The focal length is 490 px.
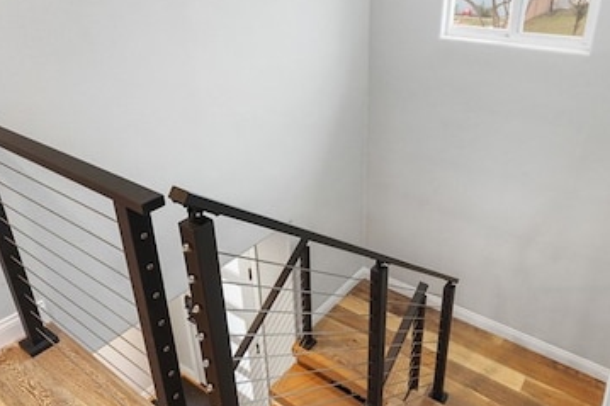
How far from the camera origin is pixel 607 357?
346 centimetres

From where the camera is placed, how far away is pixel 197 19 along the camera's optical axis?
7.70 feet

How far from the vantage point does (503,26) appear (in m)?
3.05

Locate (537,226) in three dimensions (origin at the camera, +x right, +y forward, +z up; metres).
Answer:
(1.63, 3.34, -0.16)

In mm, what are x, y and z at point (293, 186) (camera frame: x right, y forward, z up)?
(-70, 3391, 128)

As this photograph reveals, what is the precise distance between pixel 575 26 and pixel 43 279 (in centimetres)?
307

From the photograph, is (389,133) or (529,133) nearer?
(529,133)

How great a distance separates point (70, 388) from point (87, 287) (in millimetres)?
615

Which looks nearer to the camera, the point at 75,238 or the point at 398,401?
the point at 75,238

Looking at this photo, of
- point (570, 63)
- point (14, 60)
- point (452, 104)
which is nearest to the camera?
point (14, 60)

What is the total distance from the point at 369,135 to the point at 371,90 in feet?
1.22

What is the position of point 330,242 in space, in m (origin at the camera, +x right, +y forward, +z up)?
(0.09, 1.56, -0.12)

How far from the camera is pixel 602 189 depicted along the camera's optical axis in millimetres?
2953

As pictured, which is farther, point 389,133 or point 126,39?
point 389,133

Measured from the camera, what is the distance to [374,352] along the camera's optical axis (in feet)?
6.88

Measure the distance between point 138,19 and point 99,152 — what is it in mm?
590

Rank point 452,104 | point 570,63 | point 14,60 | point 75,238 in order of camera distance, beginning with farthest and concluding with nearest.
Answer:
point 452,104 > point 570,63 > point 75,238 > point 14,60

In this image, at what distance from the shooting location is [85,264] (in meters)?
2.34

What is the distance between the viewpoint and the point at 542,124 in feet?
9.88

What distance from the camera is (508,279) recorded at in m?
3.66

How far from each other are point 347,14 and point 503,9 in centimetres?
103

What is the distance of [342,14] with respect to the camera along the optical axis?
3230 mm

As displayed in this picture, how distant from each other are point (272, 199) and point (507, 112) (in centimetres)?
165
